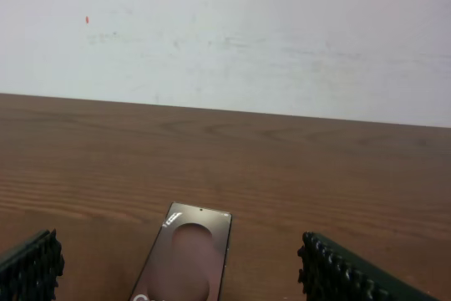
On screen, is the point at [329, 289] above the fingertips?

No.

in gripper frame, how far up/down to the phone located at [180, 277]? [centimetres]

Move 15.2 cm down.

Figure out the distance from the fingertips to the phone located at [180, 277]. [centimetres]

My estimate: 18.7 cm.

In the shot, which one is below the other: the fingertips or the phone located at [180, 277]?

The phone located at [180, 277] appears below the fingertips in the shot.

